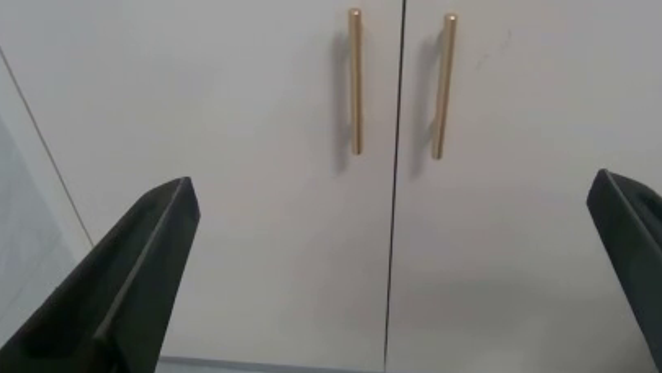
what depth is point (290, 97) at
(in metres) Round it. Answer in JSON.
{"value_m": 0.51}
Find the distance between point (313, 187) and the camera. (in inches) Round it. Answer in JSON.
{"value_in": 23}
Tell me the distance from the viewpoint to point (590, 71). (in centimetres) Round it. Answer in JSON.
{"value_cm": 46}
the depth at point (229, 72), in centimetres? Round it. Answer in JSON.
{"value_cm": 51}
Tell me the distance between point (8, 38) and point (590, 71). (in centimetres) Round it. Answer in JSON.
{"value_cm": 54}
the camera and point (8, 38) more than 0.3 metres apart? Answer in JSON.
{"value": true}
